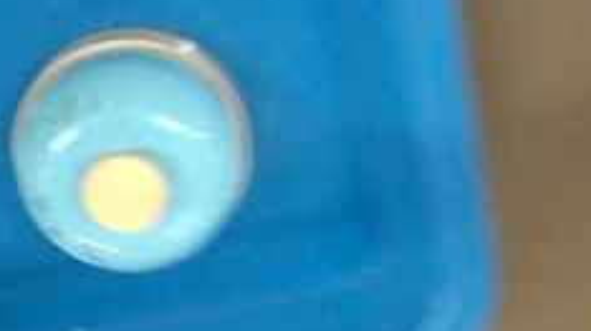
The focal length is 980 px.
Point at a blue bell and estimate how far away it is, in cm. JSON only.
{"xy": [127, 155], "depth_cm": 24.0}
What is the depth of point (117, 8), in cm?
27.2
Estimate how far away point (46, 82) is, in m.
0.26
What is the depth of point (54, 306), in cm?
29.1
